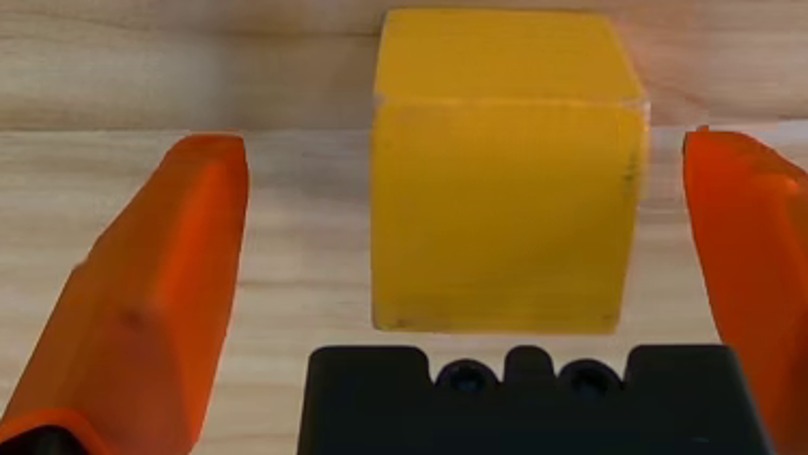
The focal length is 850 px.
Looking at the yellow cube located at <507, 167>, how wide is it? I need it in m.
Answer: 0.037
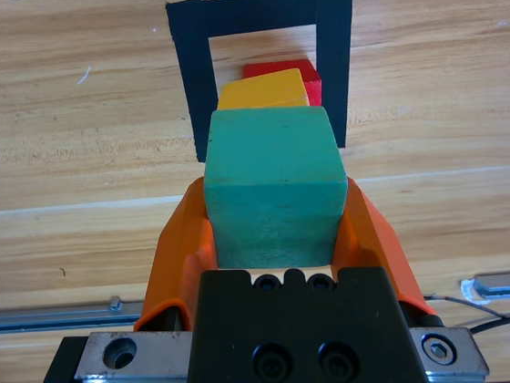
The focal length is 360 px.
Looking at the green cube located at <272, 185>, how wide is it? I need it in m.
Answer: 0.040
